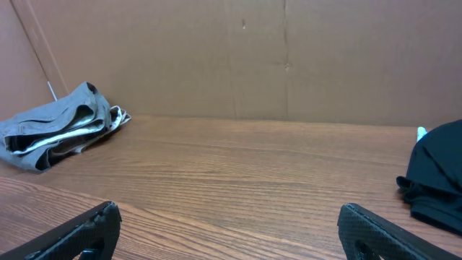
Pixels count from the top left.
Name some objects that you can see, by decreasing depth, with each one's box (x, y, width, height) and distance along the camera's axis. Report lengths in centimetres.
1. gray cloth: [0, 82, 112, 89], 52.8 cm
2. black cloth: [397, 120, 65, 115], 32.2 cm

